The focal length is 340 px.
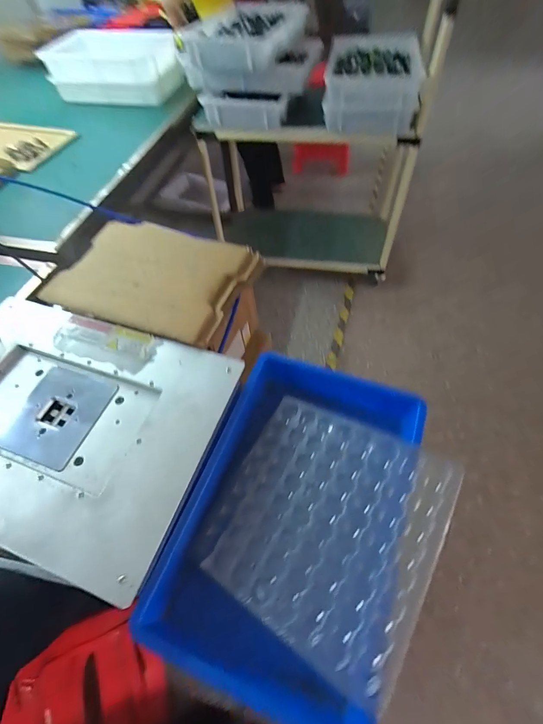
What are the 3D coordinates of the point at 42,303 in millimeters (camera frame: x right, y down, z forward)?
(-442, -112, 645)

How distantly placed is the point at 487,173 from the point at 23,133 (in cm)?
195.6

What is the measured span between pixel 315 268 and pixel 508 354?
871 millimetres

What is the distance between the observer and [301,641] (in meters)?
0.38

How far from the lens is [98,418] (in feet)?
1.72

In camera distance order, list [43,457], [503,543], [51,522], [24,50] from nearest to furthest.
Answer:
1. [51,522]
2. [43,457]
3. [503,543]
4. [24,50]

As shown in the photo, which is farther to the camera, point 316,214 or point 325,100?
point 316,214

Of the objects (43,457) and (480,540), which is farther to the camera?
(480,540)

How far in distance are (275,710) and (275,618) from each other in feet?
0.26

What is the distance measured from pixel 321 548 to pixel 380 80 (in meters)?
1.27

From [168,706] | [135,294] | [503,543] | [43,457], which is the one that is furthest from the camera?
[503,543]

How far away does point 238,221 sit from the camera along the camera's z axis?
191.5 cm

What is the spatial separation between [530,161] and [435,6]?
88.9cm

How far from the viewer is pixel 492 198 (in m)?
1.69

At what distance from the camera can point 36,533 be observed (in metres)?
0.42

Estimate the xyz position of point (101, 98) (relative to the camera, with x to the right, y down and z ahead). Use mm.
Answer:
(-644, -999, 1269)

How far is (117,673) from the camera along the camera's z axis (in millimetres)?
717

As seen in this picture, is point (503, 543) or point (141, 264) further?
point (503, 543)

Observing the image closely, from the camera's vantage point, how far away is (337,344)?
1.45 meters

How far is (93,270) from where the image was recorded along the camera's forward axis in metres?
0.68

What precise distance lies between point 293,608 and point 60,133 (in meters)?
1.49

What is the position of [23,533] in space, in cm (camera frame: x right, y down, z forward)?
(-31.5, 21.7, 42.5)

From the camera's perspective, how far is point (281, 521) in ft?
1.55
